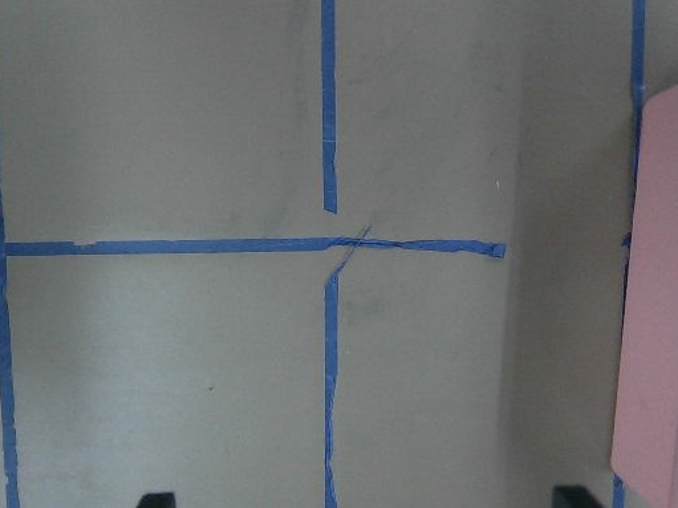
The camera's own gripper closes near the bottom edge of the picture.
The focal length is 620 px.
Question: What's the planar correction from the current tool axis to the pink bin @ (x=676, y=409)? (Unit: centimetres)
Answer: The sideways and vertical offset from the gripper's axis to the pink bin @ (x=676, y=409) is 23.1 cm to the right and 5.7 cm down.

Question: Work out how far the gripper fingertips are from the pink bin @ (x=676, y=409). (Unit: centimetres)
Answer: The distance separating the pink bin @ (x=676, y=409) from the fingertips is 34.6 cm.

